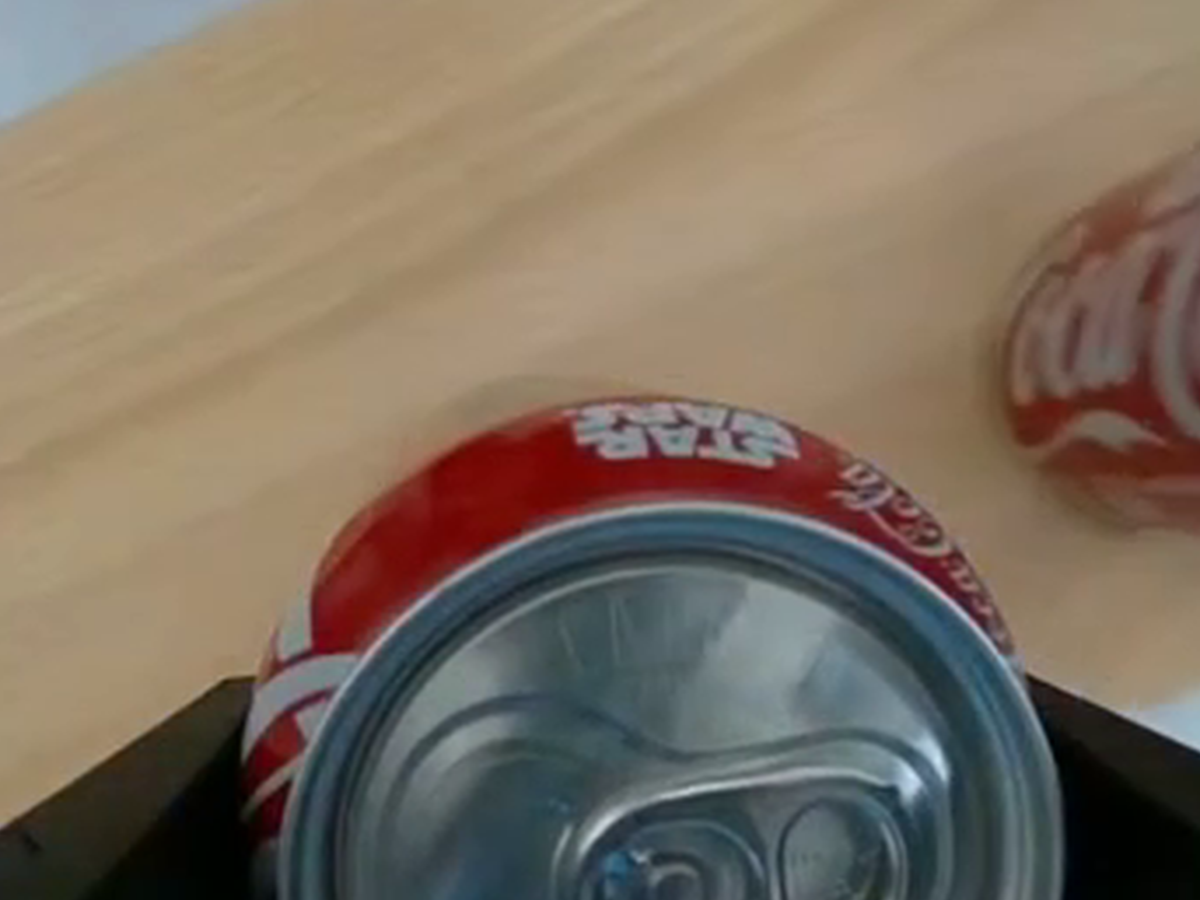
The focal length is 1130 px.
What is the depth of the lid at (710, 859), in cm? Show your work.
Real size ≈ 5.2 cm
Edges: (328, 894), (1038, 829)
Size in the image = √((1038 - 328)² + (894 - 829)²) = 713 px
Distance = focal length · real size / size in the image = 1130 · 5.2 / 713 = 8.2 cm
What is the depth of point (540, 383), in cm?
22.2
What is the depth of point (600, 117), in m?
0.22
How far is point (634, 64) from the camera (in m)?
0.22
